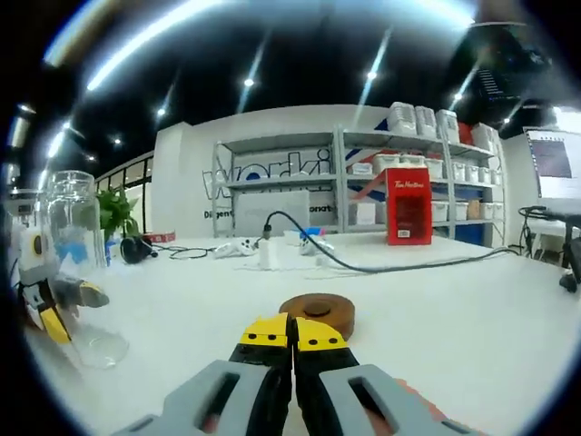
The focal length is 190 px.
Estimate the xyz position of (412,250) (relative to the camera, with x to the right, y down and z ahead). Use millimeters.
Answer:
(335, 78, 500)

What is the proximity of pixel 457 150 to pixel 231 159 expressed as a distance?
335.9 cm

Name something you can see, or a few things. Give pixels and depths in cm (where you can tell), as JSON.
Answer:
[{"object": "red box", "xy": [407, 207], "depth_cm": 56.9}, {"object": "black cable", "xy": [382, 270]}, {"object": "lid", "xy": [316, 312], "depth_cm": 16.7}]

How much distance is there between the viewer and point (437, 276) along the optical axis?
276 mm

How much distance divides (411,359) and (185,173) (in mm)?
3389

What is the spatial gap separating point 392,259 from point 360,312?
0.881 ft

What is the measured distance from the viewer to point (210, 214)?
2756 millimetres

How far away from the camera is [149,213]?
3.197 metres

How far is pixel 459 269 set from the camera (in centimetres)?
28.2

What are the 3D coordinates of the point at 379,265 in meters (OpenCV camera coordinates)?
(0.177, 0.092, 0.394)

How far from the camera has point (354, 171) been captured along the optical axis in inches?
75.91

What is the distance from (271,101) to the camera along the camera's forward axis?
2.507 metres

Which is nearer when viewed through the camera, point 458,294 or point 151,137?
point 458,294

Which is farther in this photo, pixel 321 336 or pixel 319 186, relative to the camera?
pixel 319 186

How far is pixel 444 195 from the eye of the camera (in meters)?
2.039

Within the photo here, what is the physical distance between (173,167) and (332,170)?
8.178 ft

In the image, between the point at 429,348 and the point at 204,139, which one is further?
the point at 204,139

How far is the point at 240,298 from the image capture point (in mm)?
267
